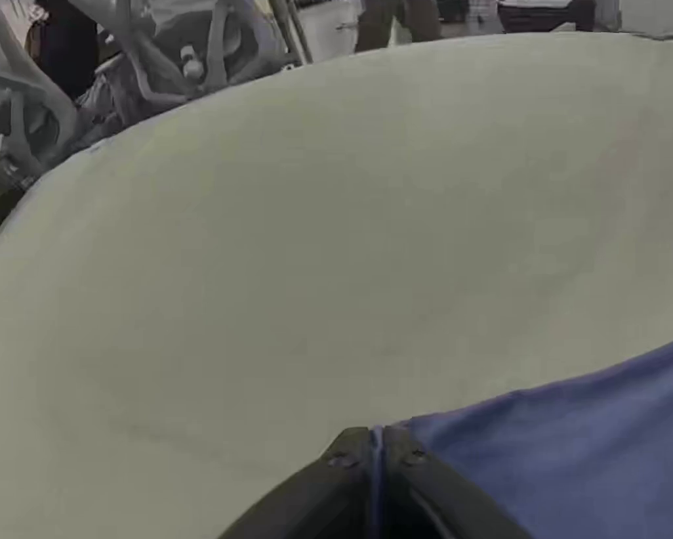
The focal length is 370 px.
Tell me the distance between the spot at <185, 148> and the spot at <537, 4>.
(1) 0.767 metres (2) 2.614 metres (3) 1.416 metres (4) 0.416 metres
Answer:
2
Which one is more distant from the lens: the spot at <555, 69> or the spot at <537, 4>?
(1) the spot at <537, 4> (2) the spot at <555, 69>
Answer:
1
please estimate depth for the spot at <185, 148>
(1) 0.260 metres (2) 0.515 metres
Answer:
2
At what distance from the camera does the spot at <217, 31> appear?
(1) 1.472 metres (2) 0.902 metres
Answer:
2
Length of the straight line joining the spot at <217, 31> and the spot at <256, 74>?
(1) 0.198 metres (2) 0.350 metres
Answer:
1
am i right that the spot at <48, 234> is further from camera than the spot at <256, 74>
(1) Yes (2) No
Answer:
2
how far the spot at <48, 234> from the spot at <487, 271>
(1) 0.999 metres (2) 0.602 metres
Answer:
2
